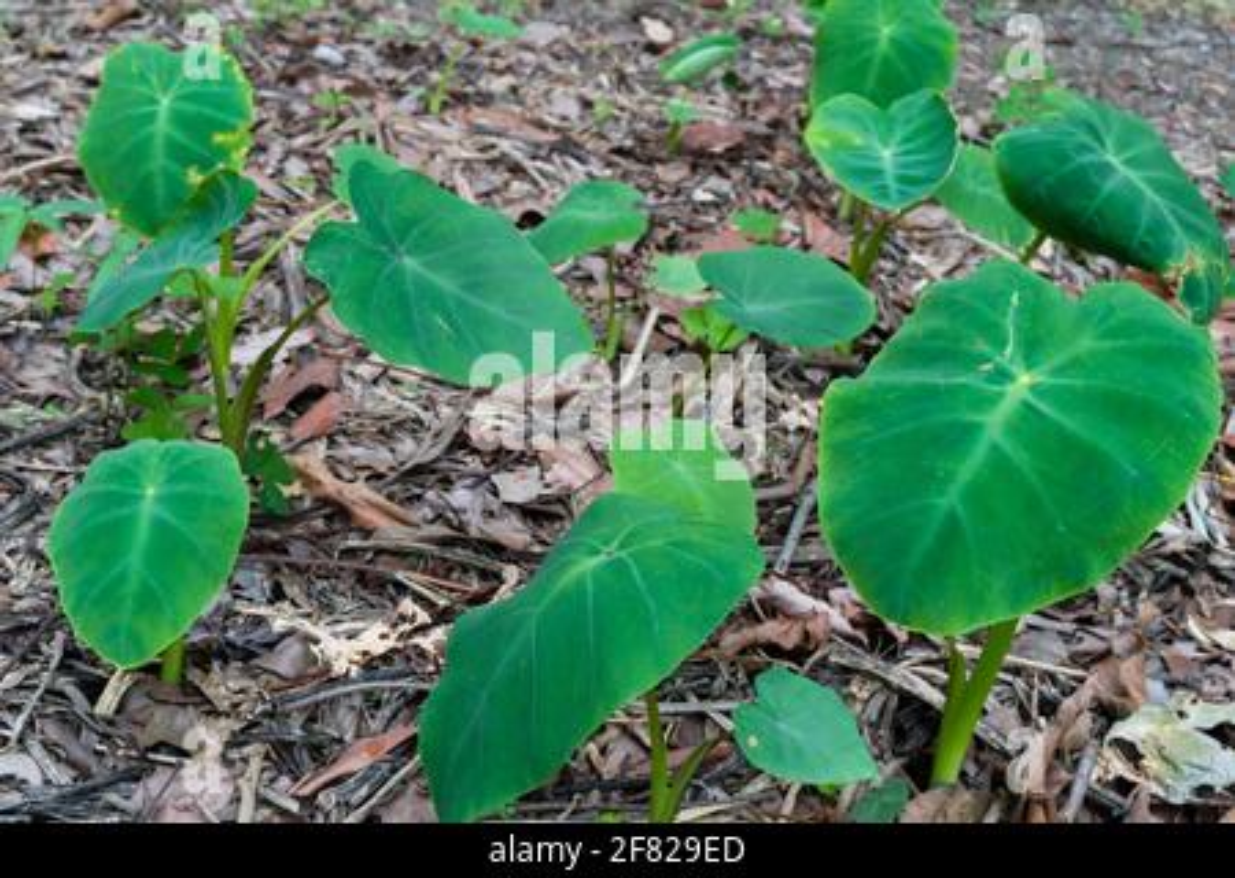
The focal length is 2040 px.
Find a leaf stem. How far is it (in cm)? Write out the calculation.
Position in the image: (967, 701)
Opposite edges: (934, 786), (1000, 624)
Apparent size = √((1000 − 934)² + (786 − 624)²) = 175 px
Real size ≈ 10.3 cm
Distance from the camera = focal length × real size ÷ apparent size = 2040 × 10.3 ÷ 175 = 120.1 cm
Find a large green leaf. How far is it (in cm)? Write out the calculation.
Position in the image: (1011, 445)
Opposite edges: (835, 555), (1200, 330)
Apparent size = √((1200 − 835)² + (555 − 330)²) = 429 px
Real size ≈ 23.1 cm
Distance from the camera = focal length × real size ÷ apparent size = 2040 × 23.1 ÷ 429 = 109.8 cm
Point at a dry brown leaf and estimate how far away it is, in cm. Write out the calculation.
Position in the image: (349, 495)
Opposite edges: (292, 462), (415, 525)
Apparent size = √((415 − 292)² + (525 − 462)²) = 138 px
Real size ≈ 9.6 cm
Distance from the camera = focal length × real size ÷ apparent size = 2040 × 9.6 ÷ 138 = 141.9 cm
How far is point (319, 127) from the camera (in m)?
1.908
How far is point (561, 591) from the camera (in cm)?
111.6
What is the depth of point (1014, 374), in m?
1.135
